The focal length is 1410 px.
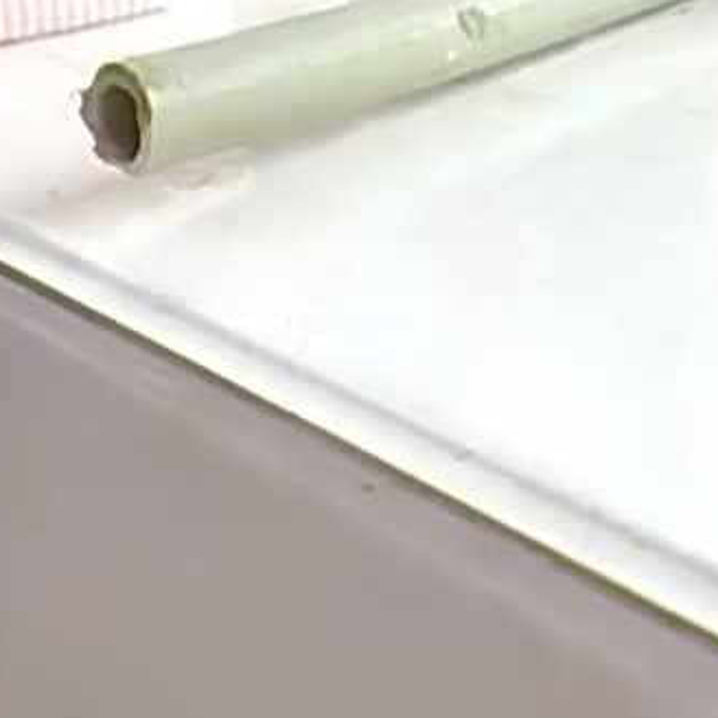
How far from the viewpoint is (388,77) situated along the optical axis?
0.941 feet

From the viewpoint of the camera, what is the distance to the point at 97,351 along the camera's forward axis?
0.24m

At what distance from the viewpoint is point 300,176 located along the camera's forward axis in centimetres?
28.2

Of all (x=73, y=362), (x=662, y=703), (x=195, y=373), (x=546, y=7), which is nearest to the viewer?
(x=662, y=703)

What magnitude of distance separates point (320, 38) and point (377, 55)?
1.3cm

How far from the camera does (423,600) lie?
7.79 inches

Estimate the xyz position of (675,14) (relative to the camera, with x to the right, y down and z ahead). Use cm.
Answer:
(7.5, -8.1, 34.7)

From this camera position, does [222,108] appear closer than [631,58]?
Yes

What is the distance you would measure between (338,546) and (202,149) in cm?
8.8

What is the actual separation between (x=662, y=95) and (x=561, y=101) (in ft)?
0.10

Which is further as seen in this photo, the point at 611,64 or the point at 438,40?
the point at 611,64

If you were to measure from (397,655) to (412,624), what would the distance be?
0.01m

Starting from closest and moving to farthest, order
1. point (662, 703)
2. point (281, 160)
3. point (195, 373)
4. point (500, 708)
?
point (662, 703)
point (500, 708)
point (195, 373)
point (281, 160)

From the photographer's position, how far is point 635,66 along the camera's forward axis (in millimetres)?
332

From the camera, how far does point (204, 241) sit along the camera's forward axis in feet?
0.92

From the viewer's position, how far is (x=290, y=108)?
10.77 inches

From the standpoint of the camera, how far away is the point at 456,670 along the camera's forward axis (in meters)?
0.20

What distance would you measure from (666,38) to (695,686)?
212 millimetres

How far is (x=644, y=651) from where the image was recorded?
166 millimetres

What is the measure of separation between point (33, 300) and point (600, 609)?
0.410 ft

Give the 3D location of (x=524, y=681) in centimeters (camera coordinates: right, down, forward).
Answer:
(2.2, 4.3, 18.7)

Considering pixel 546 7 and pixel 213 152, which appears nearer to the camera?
pixel 213 152

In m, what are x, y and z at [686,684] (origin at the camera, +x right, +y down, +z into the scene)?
(0.038, 0.038, 0.163)
